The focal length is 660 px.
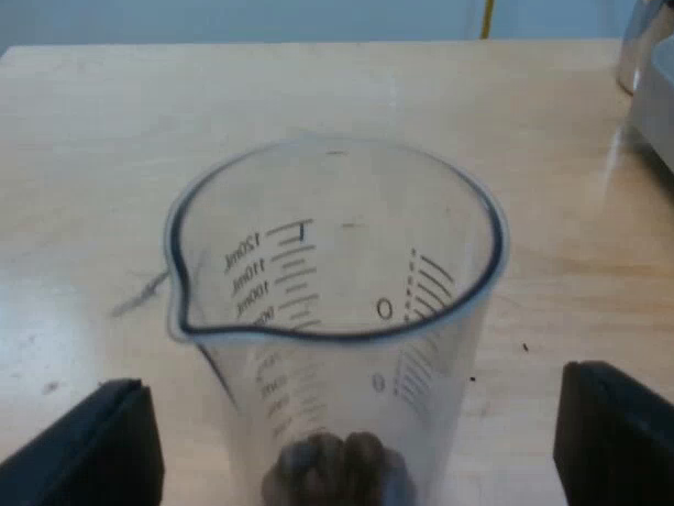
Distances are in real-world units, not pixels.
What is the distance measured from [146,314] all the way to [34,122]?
17.1 centimetres

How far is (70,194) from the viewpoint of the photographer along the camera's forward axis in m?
0.309

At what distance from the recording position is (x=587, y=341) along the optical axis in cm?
23.9

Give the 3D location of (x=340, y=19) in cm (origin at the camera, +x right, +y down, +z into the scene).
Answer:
(0.5, -31.7, 91.8)

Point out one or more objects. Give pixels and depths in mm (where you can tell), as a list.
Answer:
- clear measuring glass (334,309)
- machine (659,89): 312 mm

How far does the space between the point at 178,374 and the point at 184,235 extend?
0.421ft

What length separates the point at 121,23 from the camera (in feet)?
2.995

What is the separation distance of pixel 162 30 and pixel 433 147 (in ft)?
2.258

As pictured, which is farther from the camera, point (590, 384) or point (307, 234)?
point (307, 234)

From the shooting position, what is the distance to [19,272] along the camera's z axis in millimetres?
267

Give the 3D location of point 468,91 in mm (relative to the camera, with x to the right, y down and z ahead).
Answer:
(78, -95, 396)

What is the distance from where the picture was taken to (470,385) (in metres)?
0.223

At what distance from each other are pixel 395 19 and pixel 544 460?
816 millimetres

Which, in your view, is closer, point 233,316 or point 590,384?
point 590,384

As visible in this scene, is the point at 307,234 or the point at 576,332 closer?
the point at 307,234

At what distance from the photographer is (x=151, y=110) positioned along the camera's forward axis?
1.227ft

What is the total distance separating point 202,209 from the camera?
11.5 cm

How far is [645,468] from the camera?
89 mm
